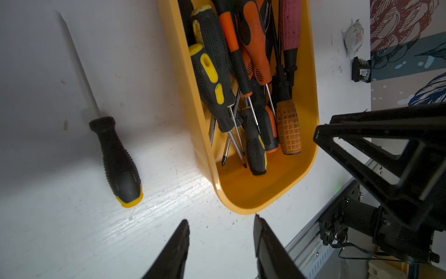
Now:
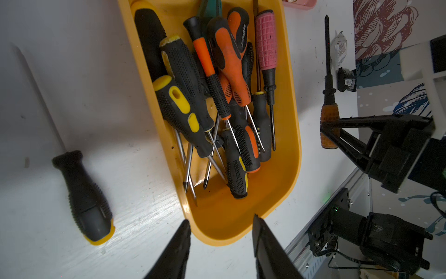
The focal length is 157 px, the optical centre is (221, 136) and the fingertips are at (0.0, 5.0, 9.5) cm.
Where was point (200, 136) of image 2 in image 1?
[223, 110]
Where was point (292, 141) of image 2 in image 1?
[310, 125]
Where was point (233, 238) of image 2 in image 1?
[254, 208]
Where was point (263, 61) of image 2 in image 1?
[285, 41]
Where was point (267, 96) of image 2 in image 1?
[287, 77]
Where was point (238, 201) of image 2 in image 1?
[257, 178]
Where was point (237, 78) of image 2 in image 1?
[260, 54]
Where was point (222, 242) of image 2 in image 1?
[245, 211]
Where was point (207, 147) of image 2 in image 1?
[229, 121]
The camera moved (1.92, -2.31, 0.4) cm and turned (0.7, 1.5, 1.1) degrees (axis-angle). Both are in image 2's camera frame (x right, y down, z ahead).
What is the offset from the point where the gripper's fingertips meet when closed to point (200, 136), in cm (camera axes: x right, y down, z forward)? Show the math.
Match in image 1: (223, 110)
Lens distortion: small
Corrected for the turn = (223, 110) rotated by (-0.7, -1.5, -1.1) degrees = (218, 112)
Parallax in y = 112 - 136 = -24 px
Pixels from centre = 112 - 136 = -24 px
Depth = (focal length · move down - pixels from centre · move ahead) / parallax = (157 · (-2.31) - (-24) · 0.4) / (-24) = (-362.67 - (-9.6)) / (-24) = -353.07 / (-24) = 14.7 cm
Right of the camera = (x - centre x) · depth / focal length = (200 - 221) · 14.7 / 157 = -2.0 cm
Down from the camera = (y - centre y) · depth / focal length = (136 - 136) · 14.7 / 157 = 0.0 cm
From the fingertips = (right, down, depth) - fingertips = (-2.0, 0.0, 14.7) - (0.0, 5.0, 9.5) = (-2.0, -5.0, 5.2) cm
Between the fingers? no
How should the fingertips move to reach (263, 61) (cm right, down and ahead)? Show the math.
Match in image 1: (285, 41)
Lens distortion: small
Corrected for the turn = (285, 41) rotated by (-0.7, -1.5, -1.1) degrees = (278, 43)
Parallax in y = 43 - 61 = -18 px
Pixels from centre = 43 - 136 = -93 px
Depth = (focal length · move down - pixels from centre · move ahead) / parallax = (157 · (-2.31) - (-93) · 0.4) / (-18) = (-362.67 - (-37.2)) / (-18) = -325.47 / (-18) = 18.1 cm
Right of the camera ≈ 4.8 cm
Down from the camera ≈ -8.1 cm
From the fingertips = (right, down, depth) - fingertips = (4.8, -8.1, 18.1) - (0.0, 5.0, 9.5) = (4.8, -13.1, 8.6) cm
Between the fingers? no
